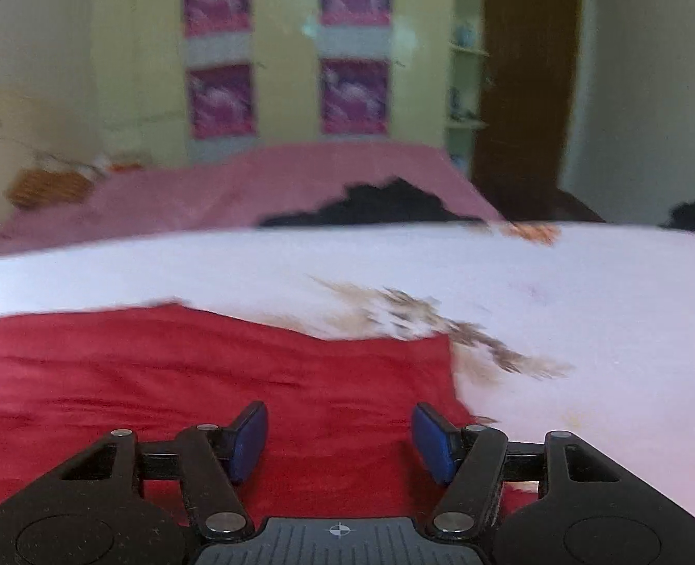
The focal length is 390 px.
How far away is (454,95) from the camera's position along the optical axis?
7.527ft

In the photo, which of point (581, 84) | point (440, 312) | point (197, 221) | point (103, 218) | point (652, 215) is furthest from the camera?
point (581, 84)

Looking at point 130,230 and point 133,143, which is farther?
point 133,143

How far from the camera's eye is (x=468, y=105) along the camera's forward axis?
2.331m

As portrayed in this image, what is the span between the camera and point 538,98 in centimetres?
230.9

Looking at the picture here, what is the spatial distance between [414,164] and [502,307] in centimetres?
122.9

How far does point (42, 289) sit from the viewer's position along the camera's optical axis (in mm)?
288

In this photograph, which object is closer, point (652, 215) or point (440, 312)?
point (440, 312)

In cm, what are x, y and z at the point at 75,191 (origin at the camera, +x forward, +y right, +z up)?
(127.4, -110.6, 40.4)

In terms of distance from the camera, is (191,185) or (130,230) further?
(191,185)

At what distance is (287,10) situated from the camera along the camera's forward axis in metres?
1.638

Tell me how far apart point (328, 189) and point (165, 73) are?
1.392 metres

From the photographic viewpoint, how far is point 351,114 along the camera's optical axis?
77.97 inches

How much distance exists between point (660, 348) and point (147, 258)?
45.4 cm

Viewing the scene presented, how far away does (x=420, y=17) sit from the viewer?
1695 millimetres

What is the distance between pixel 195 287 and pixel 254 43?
1947mm

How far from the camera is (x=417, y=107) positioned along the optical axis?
1984mm

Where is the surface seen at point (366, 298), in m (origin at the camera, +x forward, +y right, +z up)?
(0.284, 0.014, -0.012)

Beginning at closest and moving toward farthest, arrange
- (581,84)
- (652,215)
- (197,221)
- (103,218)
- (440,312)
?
(440,312) → (197,221) → (103,218) → (652,215) → (581,84)

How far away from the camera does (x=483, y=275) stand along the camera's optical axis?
313mm

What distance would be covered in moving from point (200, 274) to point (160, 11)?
210.6 cm

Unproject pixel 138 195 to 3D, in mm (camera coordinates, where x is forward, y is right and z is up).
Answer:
(1323, -807, 355)

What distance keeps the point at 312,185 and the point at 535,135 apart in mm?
2087
